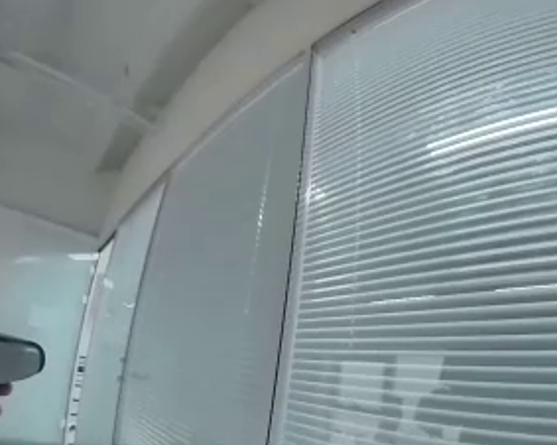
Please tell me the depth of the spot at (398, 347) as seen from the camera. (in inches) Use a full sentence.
Looking through the camera, the spot at (398, 347) is about 17.4 inches away.
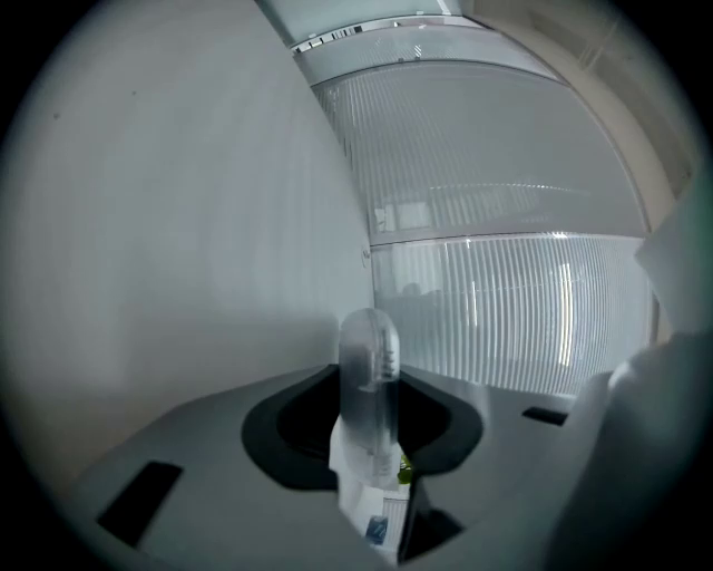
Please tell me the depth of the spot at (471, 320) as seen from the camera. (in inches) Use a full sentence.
Looking through the camera, the spot at (471, 320) is about 16.0 inches away.
